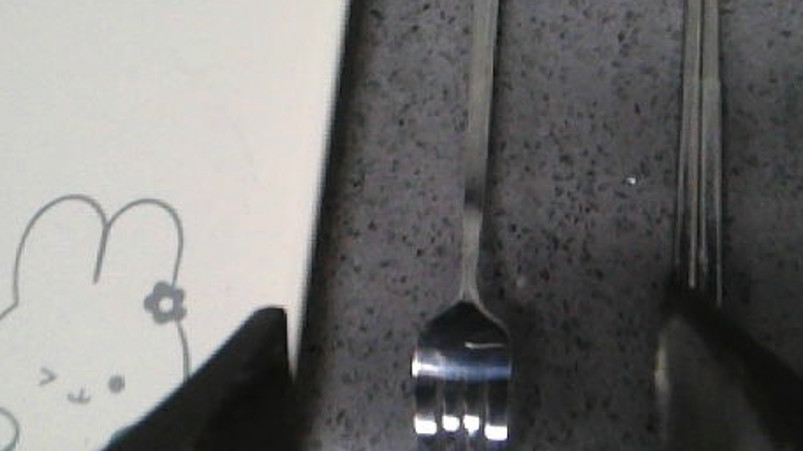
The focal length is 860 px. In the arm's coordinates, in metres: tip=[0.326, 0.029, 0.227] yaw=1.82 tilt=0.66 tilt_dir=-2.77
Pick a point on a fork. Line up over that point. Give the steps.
Fork: pixel (462, 354)
Spot straight below the gripper: (522, 374)
Offset right in the image ≈ -0.013 m
Offset up in the image ≈ 0.004 m
Image right, in the arm's axes = (cos(yaw), sin(yaw)) = (cos(1.82), sin(1.82)) = (-0.247, 0.969)
Image up, in the arm's axes = (-sin(yaw), cos(yaw)) = (-0.969, -0.247)
Move = offset right · image right + offset up · image up = -0.013 · (-0.247, 0.969) + 0.004 · (-0.969, -0.247) = (-0.001, -0.014) m
Goal = tip + move = (0.326, 0.029) + (-0.001, -0.014) = (0.325, 0.015) m
Distance to move = √((-0.001)² + (-0.014)²) = 0.014 m
Lined up before moving (within 0.02 m)? 0.014 < 0.02, so yes
